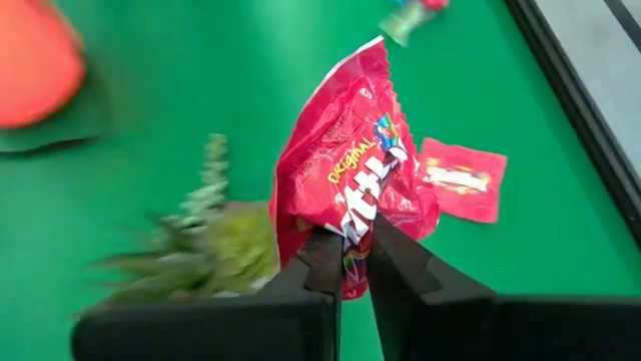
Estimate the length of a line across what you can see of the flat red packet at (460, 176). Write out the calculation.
Real size ≈ 7.4 cm
Edge pixels: (451, 215), (467, 148)
Size in the image = √((467 - 451)² + (215 - 148)²) = 69 px
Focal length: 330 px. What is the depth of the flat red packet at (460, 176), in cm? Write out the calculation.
Distance from the camera = focal length × real size / size in the image = 330 × 7.4 / 69 = 35.4 cm
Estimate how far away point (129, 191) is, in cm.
33.9
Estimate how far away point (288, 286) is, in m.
0.063
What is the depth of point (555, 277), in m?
0.306
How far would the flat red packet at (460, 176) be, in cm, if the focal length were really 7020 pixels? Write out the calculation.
Distance from the camera = focal length × real size / size in the image = 7020 × 7.4 / 69 = 752.9 cm
